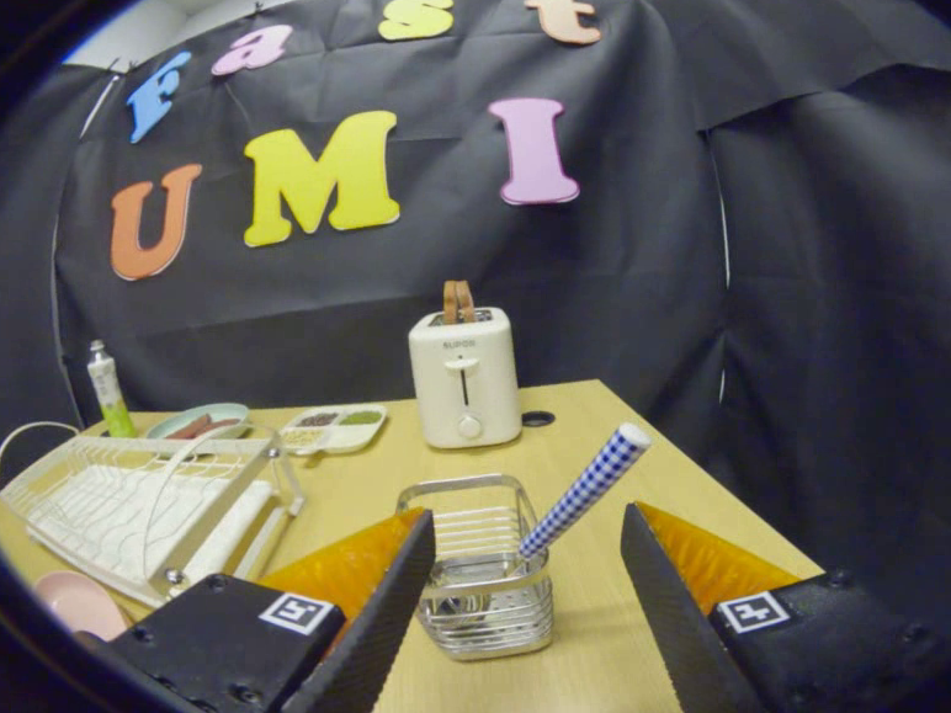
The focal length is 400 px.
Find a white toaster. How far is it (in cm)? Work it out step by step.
Pixel: (465, 381)
Endpoints: (412, 381), (516, 369)
Apparent size = sqrt((516 - 412)**2 + (381 - 369)**2) = 105 px
True size ~ 12.0 cm
Distance from the camera = focal length * true size / apparent size = 400 * 12.0 / 105 = 45.7 cm
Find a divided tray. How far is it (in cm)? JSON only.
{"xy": [334, 427], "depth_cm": 51.9}
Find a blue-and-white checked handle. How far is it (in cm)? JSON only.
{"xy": [590, 490], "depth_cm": 13.6}
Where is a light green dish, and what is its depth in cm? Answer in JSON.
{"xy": [198, 422], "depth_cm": 49.8}
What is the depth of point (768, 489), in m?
0.69
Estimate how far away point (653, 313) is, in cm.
81.6
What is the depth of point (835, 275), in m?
0.50
